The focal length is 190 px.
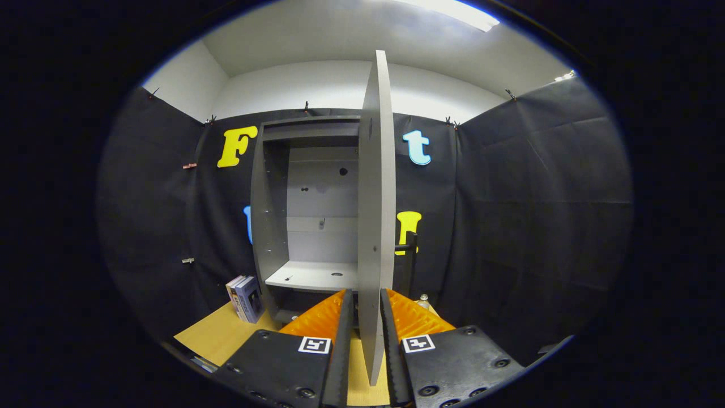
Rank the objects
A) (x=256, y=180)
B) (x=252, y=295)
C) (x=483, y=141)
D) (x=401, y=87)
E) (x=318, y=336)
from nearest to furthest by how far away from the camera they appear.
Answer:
(x=318, y=336)
(x=256, y=180)
(x=252, y=295)
(x=483, y=141)
(x=401, y=87)

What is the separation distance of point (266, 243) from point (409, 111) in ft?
3.912

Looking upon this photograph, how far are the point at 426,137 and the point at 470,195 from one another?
496 millimetres

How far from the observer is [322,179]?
80.6cm

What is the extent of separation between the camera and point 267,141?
20.20 inches

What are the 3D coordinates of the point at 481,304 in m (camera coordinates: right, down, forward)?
(0.655, 0.608, 0.786)

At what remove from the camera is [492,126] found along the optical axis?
777mm

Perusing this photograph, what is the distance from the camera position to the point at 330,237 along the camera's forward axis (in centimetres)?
82.0

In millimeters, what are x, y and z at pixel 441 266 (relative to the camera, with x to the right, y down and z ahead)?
(492, 419, 1114)

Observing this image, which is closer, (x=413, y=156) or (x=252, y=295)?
(x=252, y=295)

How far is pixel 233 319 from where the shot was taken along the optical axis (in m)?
0.539

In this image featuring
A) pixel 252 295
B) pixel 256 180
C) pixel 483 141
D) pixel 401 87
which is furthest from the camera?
pixel 401 87

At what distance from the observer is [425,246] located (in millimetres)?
1087

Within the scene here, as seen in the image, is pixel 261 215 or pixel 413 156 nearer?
pixel 261 215

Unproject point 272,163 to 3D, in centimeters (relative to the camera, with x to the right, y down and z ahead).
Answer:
(-35.3, -20.4, 60.5)

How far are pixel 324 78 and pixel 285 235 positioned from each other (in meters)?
1.185

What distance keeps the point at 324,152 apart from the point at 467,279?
1.132 meters

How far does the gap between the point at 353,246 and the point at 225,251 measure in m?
0.784

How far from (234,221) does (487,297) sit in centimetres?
149.6

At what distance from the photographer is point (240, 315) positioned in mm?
539

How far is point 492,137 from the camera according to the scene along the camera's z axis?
0.798 meters

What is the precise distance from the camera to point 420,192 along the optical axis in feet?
3.487

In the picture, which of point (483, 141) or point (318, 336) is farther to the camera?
point (483, 141)
